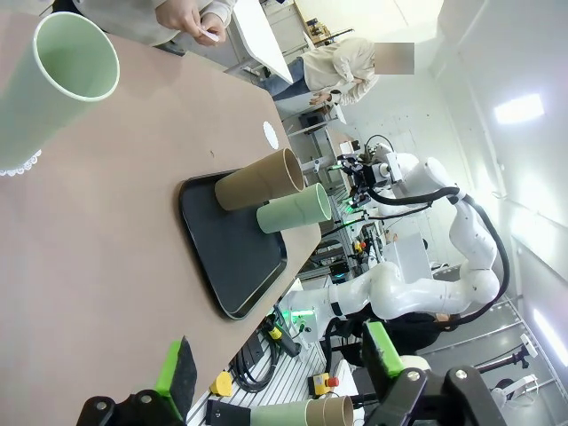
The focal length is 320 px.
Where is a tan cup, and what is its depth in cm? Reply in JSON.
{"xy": [272, 177], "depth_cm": 55.2}
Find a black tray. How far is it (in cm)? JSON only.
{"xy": [243, 259], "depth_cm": 64.3}
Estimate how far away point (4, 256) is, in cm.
22.3
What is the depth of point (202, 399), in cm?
59.2
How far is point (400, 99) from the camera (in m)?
4.411
